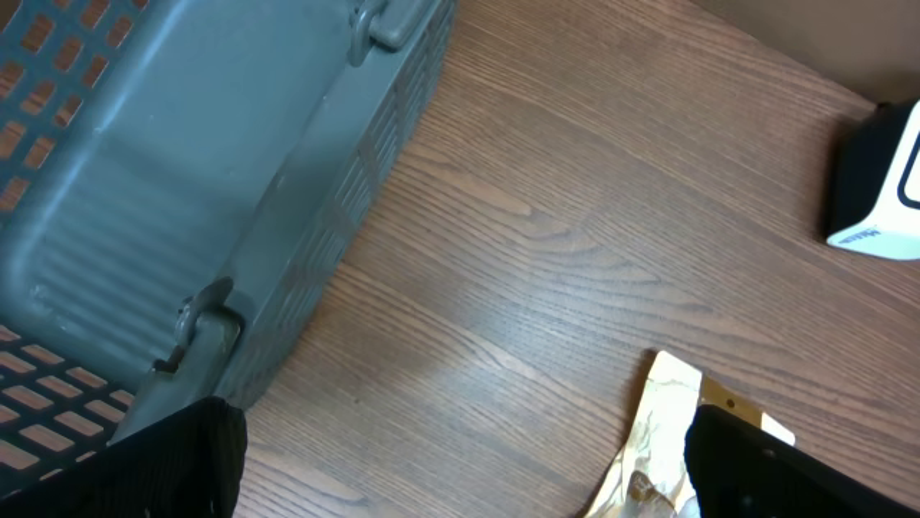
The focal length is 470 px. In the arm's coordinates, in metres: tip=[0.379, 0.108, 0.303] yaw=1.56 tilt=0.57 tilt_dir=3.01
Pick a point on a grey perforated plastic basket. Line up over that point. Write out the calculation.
Grey perforated plastic basket: pixel (209, 117)
Spot straight below the gripper: (431, 337)
Offset right in the image ≈ -0.195 m
Offset up in the image ≈ 0.187 m
Image right, in the arm's axes = (cos(yaw), sin(yaw)) = (cos(1.56), sin(1.56)) = (0.011, 1.000)
Image up, in the arm's axes = (-sin(yaw), cos(yaw)) = (-1.000, 0.011)
Move = offset right × image right + offset up × image up = -0.195 × (0.011, 1.000) + 0.187 × (-1.000, 0.011) = (-0.189, -0.193) m
Target = tip + move = (0.379, 0.108) + (-0.189, -0.193) = (0.190, -0.085) m
Distance to move = √((-0.189)² + (-0.193)²) = 0.270 m
Lined up before moving (within 0.02 m)? 0.270 ≥ 0.02, so no
